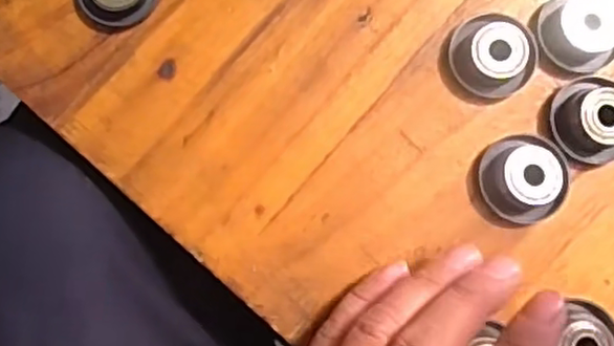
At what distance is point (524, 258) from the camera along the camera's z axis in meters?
0.271

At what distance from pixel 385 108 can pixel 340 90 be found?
1.9 centimetres

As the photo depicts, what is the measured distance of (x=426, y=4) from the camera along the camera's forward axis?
0.275m

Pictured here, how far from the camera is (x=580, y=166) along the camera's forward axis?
272 mm

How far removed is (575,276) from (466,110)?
2.91 inches

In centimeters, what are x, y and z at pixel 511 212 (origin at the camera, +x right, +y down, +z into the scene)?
(7.7, 1.4, 26.8)

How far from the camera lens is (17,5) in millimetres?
268

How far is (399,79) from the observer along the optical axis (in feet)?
0.898

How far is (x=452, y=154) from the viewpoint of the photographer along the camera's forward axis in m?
0.273

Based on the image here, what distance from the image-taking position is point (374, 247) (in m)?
0.268

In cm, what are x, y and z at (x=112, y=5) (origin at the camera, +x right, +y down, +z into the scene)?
(-7.7, -6.6, 26.1)

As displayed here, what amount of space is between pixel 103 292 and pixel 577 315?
18.2 centimetres

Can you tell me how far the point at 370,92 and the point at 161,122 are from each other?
0.083 meters

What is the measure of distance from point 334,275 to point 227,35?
0.103m

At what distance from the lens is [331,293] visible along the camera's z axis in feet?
0.878

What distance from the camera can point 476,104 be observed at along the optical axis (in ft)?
0.896

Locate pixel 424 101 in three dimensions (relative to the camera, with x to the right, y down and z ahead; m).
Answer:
(0.046, -0.029, 0.273)
